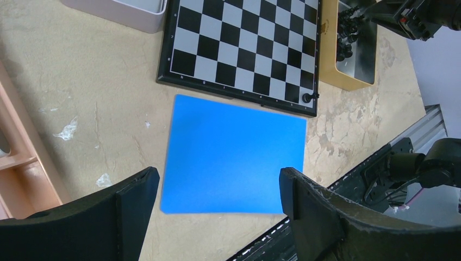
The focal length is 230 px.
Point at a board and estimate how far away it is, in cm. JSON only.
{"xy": [242, 43], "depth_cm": 35.9}
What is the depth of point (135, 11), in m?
0.266
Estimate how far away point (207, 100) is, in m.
0.340
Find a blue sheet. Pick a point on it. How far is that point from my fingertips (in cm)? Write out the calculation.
Where the fingertips would meet: pixel (221, 172), depth ~ 14.8 cm
Blue sheet: pixel (234, 142), depth ~ 35.3 cm
Forward = object depth - fingertip depth = 35.3 - 14.8 = 20.5 cm
Right of the fingertips ~ 0.9 cm
Down from the fingertips ~ -1.0 cm
Distance = sqrt(forward**2 + right**2 + down**2) = sqrt(20.5**2 + 0.9**2 + (-1.0)**2) = 20.5 cm
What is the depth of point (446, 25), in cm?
32.2
